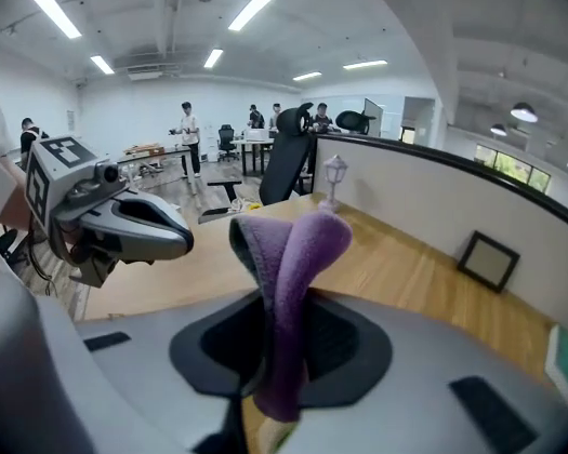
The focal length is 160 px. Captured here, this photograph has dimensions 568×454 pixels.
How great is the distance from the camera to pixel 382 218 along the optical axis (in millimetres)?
502

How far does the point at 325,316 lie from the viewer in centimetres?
7.8

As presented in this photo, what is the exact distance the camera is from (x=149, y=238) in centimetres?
11.2

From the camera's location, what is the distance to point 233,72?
12.358ft

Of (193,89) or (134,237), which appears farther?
(193,89)

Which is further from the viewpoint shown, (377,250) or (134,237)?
(377,250)

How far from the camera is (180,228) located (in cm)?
13.9

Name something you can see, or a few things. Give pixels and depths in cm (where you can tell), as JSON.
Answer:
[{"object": "purple fleece cloth", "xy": [285, 289], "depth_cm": 9.1}, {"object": "long white ceiling light strips", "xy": [56, 14]}]

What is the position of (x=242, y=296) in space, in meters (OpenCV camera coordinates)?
(-0.024, 0.042, 0.093)

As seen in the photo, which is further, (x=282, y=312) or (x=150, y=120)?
(x=150, y=120)

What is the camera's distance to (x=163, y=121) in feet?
11.61

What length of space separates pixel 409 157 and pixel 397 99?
4814 mm

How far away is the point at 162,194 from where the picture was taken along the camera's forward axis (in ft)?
8.36

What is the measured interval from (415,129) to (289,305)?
516.5 centimetres

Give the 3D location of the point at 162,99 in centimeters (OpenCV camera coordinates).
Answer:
(-360.6, -362.2, 322.5)

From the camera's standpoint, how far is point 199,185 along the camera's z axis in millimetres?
2926

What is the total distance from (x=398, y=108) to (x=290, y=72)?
3.90 metres

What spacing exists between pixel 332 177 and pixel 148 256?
1.632 feet
